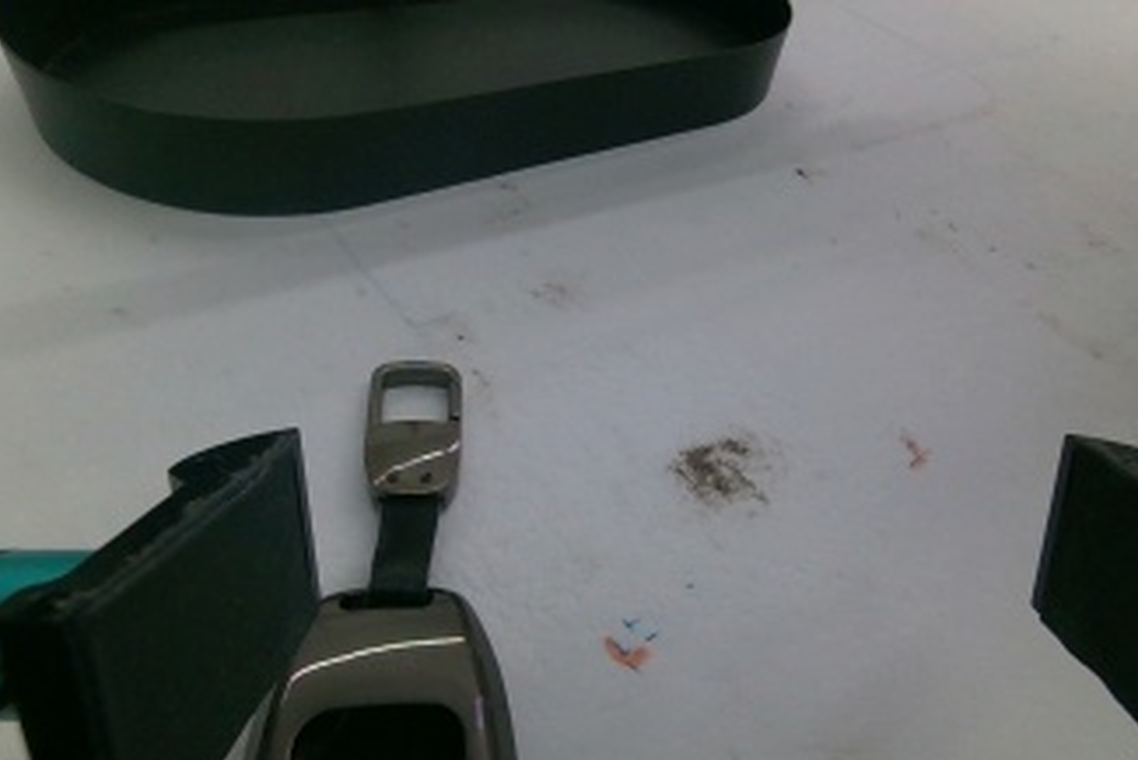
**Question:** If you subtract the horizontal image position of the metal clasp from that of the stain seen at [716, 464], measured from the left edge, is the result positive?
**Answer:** yes

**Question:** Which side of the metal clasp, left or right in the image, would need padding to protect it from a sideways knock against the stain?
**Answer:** right

